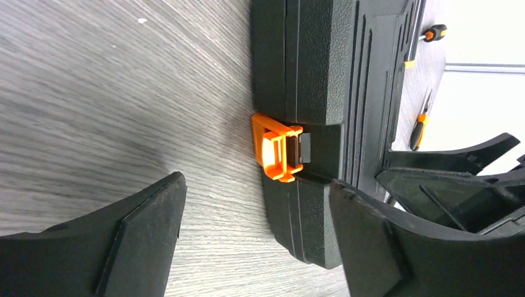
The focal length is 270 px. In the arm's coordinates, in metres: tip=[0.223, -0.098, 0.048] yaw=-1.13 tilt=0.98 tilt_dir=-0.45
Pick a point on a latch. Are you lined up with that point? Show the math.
Latch: pixel (276, 146)
Going straight down, the gripper lands at: (208, 163)
Offset right in the image ≈ 0.028 m
Offset up in the image ≈ 0.012 m
Image right, in the arm's axes = (cos(yaw), sin(yaw)) = (cos(-1.13), sin(-1.13)) = (0.427, -0.904)
Image up, in the arm's axes = (-sin(yaw), cos(yaw)) = (0.904, 0.427)
Move = offset right × image right + offset up × image up = 0.028 × (0.427, -0.904) + 0.012 × (0.904, 0.427) = (0.023, -0.020) m
Goal = tip + move = (0.223, -0.098) + (0.023, -0.020) = (0.246, -0.118) m
Length of the move = √(0.023² + (-0.020)²) = 0.030 m
Lined up (within 0.02 m)? 0.030 ≥ 0.02, so no
